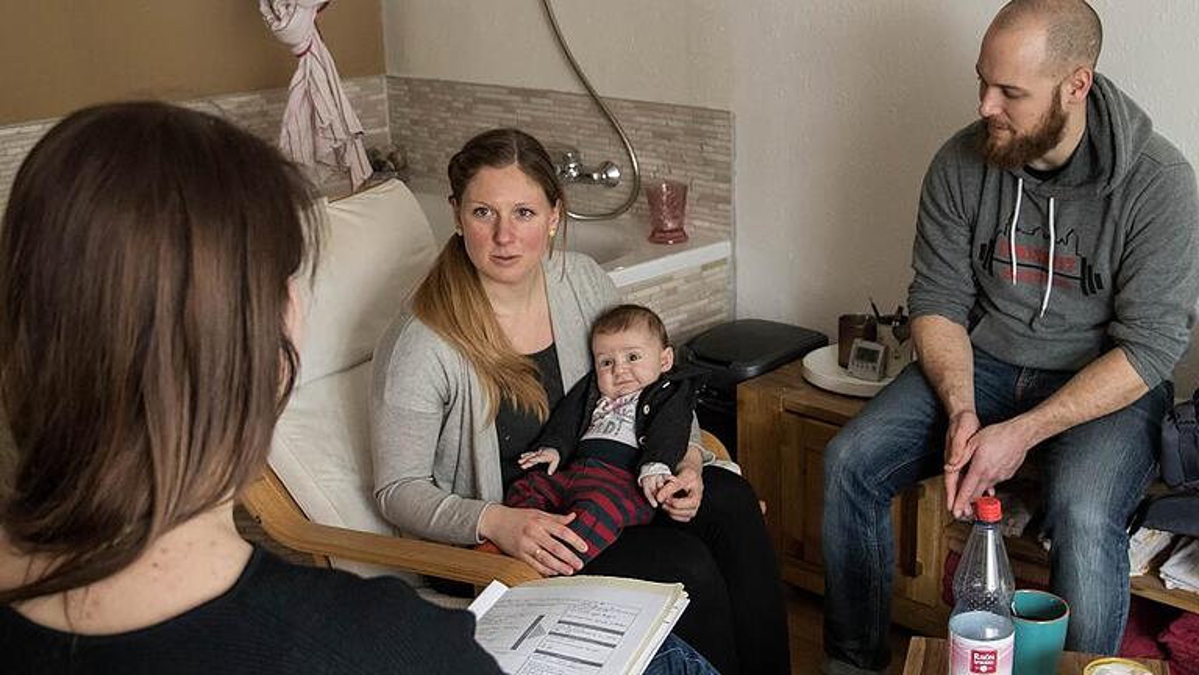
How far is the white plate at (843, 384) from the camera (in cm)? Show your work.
Opposite edges: (802, 359), (888, 383)
Real size ≈ 18.3 cm
Apparent size = √((888 - 802)² + (383 - 359)²) = 89 px
Focal length ≈ 1370 px
Depth = focal length × real size / apparent size = 1370 × 18.3 / 89 = 281.7 cm
